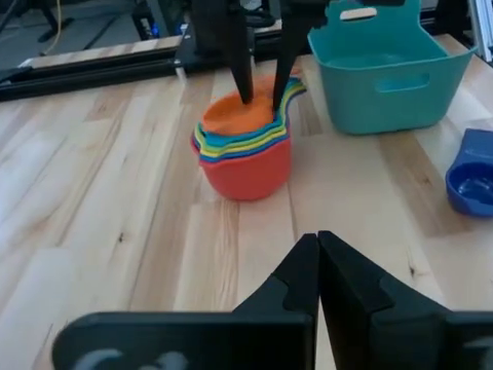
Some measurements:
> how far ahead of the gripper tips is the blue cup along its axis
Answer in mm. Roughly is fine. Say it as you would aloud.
One hundred forty-four millimetres
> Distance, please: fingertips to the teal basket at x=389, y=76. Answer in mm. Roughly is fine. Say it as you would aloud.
Two hundred twenty-two millimetres
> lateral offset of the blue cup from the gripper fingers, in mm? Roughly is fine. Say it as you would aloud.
One hundred forty-four millimetres to the right
